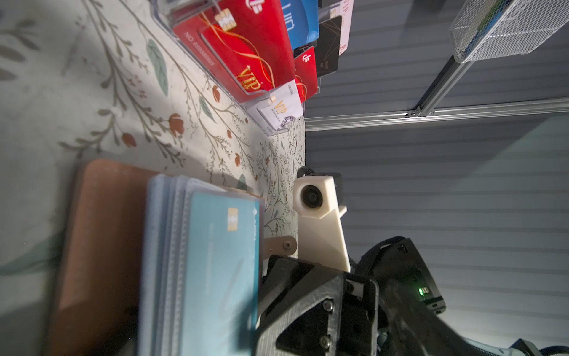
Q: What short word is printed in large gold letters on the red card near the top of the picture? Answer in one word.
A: VIP
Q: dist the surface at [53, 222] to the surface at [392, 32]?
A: 0.628 m
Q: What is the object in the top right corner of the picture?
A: A white mesh basket
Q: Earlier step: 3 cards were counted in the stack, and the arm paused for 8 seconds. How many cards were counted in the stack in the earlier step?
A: 3 cards
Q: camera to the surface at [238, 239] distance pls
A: 0.106 m
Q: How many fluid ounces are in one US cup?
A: There are 8 US fluid ounces in one US cup.
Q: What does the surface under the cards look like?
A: It is a pale surface with a pattern of leafy branches and small reddish-brown flowers or buds.
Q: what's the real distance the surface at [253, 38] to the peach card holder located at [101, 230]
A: 0.122 m
